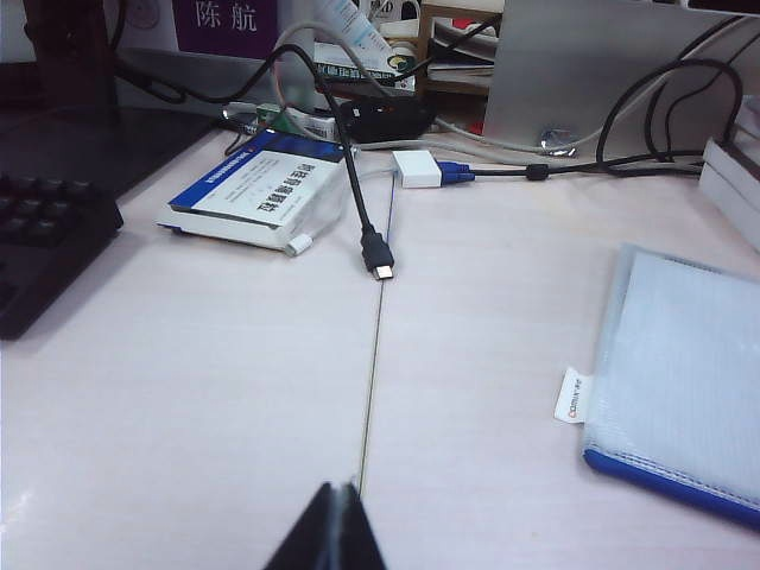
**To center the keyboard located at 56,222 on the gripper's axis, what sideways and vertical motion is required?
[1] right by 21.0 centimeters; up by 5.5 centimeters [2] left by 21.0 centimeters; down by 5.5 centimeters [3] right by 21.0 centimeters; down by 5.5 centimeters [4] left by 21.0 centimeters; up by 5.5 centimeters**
[2]

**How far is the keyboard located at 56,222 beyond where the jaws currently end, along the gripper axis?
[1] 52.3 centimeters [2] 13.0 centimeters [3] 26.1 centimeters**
[3]

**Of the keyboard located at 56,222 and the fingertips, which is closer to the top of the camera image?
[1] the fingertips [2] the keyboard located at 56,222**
[2]

